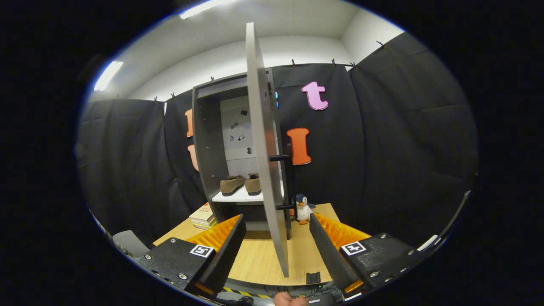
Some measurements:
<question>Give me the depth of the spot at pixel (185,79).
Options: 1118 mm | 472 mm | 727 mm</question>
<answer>1118 mm</answer>
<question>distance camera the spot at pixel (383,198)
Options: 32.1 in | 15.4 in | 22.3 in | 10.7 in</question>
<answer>32.1 in</answer>
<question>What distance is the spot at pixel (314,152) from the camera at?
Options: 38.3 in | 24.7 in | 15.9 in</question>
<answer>38.3 in</answer>
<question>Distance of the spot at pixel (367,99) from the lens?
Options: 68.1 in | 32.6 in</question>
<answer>32.6 in</answer>
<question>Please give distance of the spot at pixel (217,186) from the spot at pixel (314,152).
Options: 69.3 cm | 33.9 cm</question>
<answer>69.3 cm</answer>
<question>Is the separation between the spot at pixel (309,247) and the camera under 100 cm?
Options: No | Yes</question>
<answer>Yes</answer>
